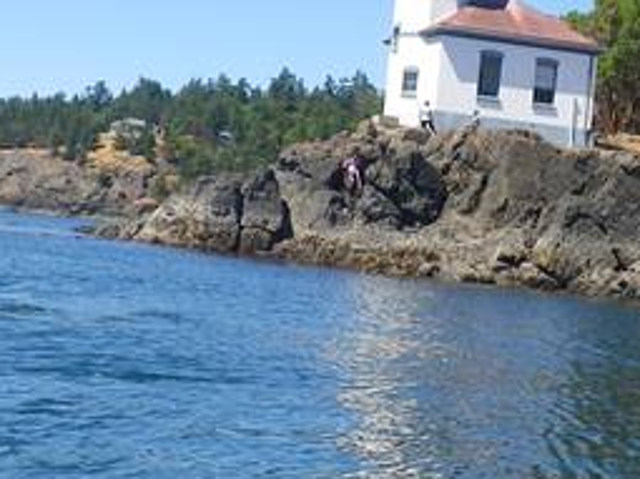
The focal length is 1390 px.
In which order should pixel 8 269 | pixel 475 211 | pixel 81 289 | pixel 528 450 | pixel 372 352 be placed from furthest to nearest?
pixel 475 211
pixel 8 269
pixel 81 289
pixel 372 352
pixel 528 450

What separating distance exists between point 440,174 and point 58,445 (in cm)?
4589

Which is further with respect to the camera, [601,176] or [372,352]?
[601,176]

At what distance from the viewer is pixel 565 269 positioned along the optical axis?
55225 millimetres

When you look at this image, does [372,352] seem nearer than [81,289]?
Yes

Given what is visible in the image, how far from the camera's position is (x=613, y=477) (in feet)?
58.3

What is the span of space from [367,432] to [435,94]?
45060mm

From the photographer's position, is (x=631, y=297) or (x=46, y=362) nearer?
(x=46, y=362)

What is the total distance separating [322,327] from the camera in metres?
34.6

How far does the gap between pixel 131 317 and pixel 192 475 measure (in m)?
18.7

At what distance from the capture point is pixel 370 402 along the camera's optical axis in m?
22.6

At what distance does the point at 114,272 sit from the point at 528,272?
54.5ft

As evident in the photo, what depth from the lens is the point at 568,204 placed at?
5699 cm

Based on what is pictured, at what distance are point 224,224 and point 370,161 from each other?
9797mm

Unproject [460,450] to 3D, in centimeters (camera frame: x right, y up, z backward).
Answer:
(187, -282, -1891)

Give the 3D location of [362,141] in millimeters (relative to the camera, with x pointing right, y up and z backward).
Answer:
(1950, 4545, -64333)

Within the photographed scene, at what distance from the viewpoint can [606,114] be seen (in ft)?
257

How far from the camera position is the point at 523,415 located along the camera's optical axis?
22.4m

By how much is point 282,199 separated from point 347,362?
4071cm

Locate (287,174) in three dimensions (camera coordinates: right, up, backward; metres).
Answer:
(-1.63, 3.21, -68.11)

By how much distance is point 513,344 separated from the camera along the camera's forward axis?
3299 centimetres

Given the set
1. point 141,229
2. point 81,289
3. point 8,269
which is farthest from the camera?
point 141,229

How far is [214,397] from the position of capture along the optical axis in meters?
22.2
